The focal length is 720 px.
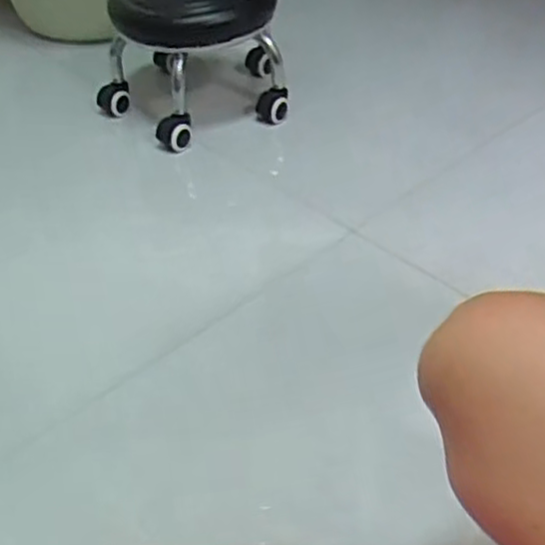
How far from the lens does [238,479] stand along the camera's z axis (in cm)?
74.3

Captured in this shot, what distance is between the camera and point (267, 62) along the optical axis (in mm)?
1395

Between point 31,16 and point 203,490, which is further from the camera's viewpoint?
point 31,16

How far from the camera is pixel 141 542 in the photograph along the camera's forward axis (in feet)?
2.262

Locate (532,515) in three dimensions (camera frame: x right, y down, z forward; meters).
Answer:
(0.145, 0.136, 0.403)

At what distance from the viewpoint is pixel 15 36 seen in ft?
5.311

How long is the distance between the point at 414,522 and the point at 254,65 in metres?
1.047

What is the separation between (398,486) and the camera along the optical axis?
0.736m

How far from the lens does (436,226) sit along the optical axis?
1.185 meters

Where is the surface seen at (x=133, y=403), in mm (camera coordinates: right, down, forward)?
(-155, 146, 797)

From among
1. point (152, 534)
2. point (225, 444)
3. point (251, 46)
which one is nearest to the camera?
point (152, 534)

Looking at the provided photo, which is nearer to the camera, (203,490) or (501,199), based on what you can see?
(203,490)

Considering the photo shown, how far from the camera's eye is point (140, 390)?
0.811 m

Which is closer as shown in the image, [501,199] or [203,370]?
[203,370]

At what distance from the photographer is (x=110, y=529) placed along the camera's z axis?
0.694 metres

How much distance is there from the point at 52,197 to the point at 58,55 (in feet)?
1.420

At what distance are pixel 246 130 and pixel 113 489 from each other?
2.512 ft

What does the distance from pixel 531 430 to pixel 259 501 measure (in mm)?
389

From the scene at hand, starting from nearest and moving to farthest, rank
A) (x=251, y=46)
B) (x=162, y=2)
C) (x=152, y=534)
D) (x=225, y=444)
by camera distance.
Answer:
(x=152, y=534)
(x=225, y=444)
(x=162, y=2)
(x=251, y=46)

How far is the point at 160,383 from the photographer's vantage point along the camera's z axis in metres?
0.819

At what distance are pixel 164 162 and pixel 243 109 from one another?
0.196 m

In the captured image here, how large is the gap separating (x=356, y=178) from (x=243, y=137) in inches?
13.15

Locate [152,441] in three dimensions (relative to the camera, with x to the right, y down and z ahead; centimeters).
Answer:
(-12.8, 18.0, 76.4)
